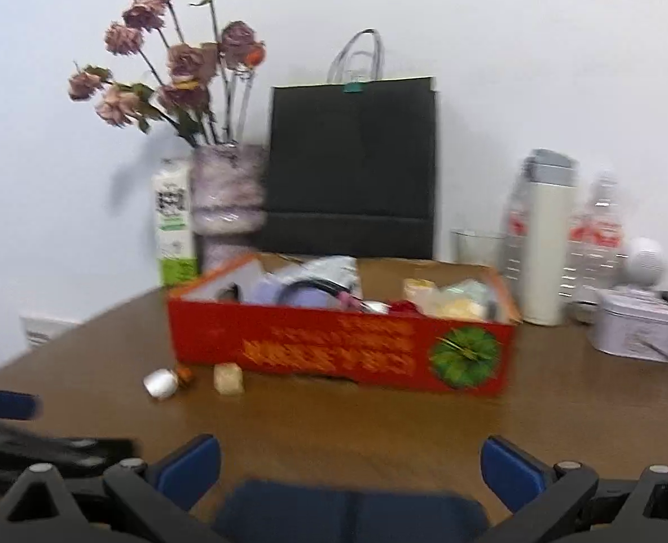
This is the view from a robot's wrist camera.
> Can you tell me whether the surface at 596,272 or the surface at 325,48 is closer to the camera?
The surface at 596,272 is nearer.
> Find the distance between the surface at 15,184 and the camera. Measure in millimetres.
Close to 971 mm.
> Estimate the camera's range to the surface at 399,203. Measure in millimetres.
Its depth is about 564 mm.
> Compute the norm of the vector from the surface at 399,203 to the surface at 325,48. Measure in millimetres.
Just about 319 mm.
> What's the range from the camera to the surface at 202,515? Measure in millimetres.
The depth is 202 mm.
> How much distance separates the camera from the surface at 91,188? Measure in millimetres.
Approximately 874 mm.
